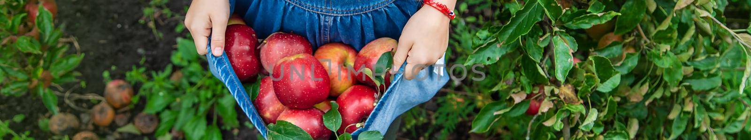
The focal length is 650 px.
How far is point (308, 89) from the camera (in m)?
0.74
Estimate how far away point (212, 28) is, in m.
0.72
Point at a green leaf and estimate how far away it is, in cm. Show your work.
Pixel: (590, 19)
Edges: (563, 25), (619, 13)
Size in pixels = sqrt((619 - 563)^2 + (25 - 13)^2) = 57 px
Physical size ≈ 6.5 cm
Depth = focal length * physical size / size in pixels = 650 * 6.5 / 57 = 74.1 cm
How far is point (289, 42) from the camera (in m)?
0.79
